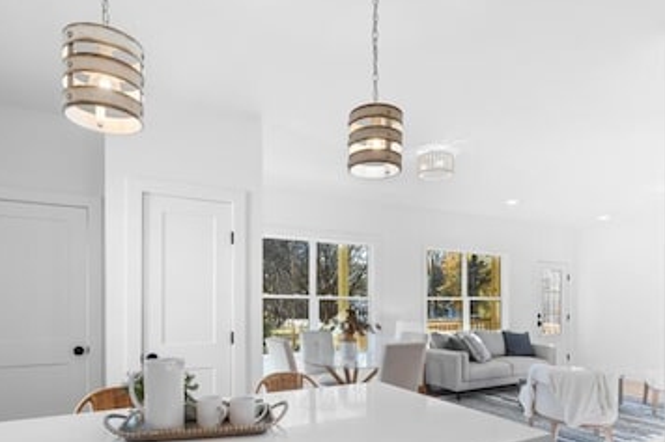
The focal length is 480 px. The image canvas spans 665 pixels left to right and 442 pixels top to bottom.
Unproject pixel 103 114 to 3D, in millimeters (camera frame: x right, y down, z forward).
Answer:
(-692, -308, 1482)

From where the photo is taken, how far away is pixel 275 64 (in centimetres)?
295

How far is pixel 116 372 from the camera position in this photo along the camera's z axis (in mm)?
3150

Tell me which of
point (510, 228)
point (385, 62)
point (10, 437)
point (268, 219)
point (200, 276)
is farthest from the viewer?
point (510, 228)

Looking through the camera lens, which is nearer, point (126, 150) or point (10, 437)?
point (10, 437)

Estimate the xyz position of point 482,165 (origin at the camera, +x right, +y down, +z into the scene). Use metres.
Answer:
(1.57, -0.54, 5.19)

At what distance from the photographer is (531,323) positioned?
814 centimetres

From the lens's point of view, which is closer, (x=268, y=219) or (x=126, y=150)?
(x=126, y=150)

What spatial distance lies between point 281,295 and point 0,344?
3355 millimetres

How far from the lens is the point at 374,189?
619 centimetres

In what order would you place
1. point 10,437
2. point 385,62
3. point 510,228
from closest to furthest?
point 10,437
point 385,62
point 510,228

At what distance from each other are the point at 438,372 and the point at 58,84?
17.2 feet

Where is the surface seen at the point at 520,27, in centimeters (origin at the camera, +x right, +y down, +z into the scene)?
(92, -93, 255)

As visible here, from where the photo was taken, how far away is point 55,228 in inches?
137

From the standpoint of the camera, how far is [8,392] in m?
3.16

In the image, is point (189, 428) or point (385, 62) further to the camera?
point (385, 62)

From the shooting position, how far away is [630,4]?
7.76ft

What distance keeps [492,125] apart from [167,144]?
2509 mm

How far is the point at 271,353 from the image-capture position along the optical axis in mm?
5166

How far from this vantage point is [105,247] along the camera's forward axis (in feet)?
10.8

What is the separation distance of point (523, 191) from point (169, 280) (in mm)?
4791

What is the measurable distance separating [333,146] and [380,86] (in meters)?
1.31

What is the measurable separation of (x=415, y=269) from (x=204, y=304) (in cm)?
420
